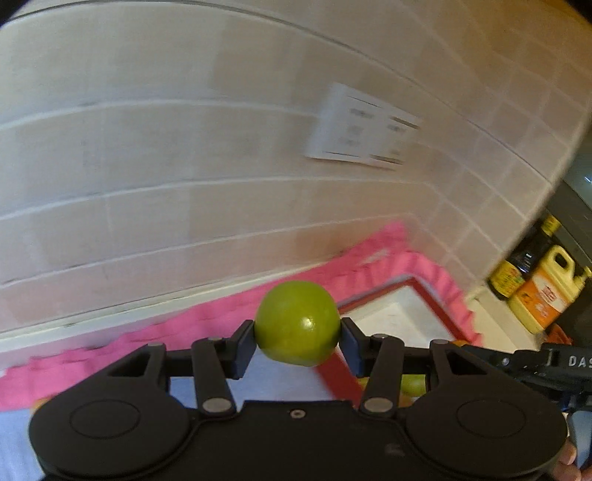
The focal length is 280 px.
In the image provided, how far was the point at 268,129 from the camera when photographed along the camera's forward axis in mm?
225

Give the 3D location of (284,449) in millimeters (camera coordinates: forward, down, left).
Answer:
(46, 39, 3)

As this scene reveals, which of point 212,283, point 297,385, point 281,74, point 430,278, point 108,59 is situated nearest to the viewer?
point 108,59

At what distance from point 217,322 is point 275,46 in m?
0.299

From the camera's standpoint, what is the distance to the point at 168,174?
7.98 inches

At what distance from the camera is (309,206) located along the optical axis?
1.109ft

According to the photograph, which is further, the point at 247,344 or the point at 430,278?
the point at 430,278

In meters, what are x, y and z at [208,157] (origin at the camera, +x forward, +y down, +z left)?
(0.214, -0.083, 0.075)

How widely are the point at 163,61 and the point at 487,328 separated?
76.9 centimetres

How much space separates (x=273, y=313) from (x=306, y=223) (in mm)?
239

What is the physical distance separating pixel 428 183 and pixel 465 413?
504 millimetres

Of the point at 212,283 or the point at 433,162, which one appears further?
the point at 433,162

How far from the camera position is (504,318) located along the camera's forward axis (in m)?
0.564

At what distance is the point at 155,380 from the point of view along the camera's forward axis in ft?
0.221

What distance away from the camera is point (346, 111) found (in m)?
0.250

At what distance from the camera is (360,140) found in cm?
28.9

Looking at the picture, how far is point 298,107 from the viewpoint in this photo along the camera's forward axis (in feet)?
0.733

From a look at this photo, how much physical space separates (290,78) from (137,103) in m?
0.125

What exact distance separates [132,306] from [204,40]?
284 mm

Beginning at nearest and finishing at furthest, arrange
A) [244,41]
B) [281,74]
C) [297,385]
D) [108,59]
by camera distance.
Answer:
[108,59] → [244,41] → [281,74] → [297,385]

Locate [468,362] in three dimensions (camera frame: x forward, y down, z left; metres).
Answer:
(0.075, 0.036, -0.058)

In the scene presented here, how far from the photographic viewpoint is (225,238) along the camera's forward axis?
11.63 inches

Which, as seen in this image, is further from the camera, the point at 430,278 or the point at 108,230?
the point at 430,278
